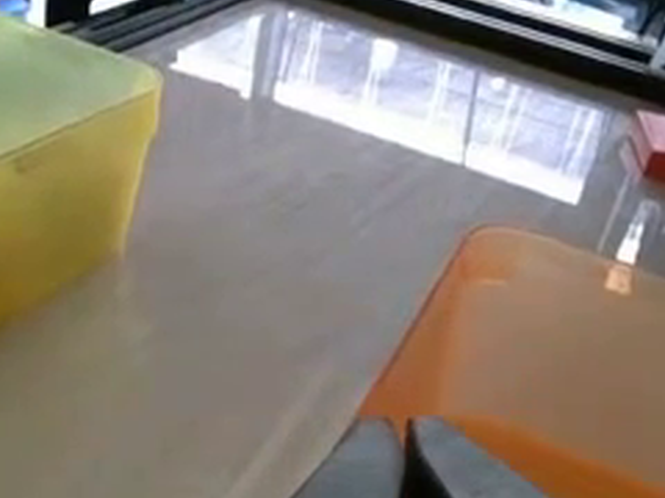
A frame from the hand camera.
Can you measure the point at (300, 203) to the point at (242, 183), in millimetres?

About 29 mm.

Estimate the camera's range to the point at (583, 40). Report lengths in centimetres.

About 66.7 cm.

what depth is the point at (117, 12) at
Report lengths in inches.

About 21.5 in.

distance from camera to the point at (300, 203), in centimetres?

About 40.8 cm.

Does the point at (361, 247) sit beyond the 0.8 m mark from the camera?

No.

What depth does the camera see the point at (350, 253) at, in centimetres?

About 38.0 cm.

